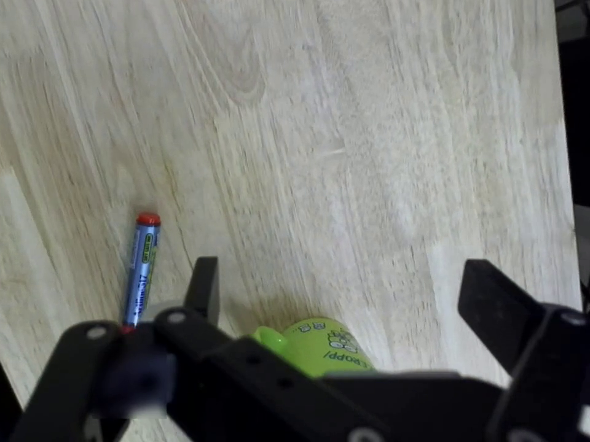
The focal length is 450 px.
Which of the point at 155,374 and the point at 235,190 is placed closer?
the point at 155,374

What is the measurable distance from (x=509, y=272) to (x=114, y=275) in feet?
1.145

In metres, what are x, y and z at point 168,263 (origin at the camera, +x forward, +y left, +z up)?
(0.367, 0.106, -0.035)

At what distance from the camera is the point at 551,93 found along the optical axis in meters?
0.396

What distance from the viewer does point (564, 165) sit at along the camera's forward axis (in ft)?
1.356

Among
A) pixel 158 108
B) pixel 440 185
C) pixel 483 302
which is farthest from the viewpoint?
pixel 440 185

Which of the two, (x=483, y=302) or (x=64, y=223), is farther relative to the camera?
(x=64, y=223)

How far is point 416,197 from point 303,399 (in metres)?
0.334

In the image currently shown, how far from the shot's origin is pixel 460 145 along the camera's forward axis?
0.392 m

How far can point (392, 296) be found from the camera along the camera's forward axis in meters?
0.411

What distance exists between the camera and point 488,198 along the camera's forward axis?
40.7 cm

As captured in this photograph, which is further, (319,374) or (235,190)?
(235,190)

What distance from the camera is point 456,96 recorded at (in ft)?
1.252

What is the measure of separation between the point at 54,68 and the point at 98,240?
134 millimetres

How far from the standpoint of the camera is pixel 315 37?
0.350m

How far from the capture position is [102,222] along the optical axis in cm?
34.9

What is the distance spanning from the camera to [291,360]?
1.132ft

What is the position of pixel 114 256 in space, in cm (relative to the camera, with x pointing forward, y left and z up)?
(35.7, 14.7, -2.9)

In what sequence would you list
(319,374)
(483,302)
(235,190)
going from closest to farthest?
(483,302)
(319,374)
(235,190)

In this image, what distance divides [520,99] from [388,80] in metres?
0.116

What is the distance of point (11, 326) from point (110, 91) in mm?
209

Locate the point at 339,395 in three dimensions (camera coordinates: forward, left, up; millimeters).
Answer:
(81, -8, -31)

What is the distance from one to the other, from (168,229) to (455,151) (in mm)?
249
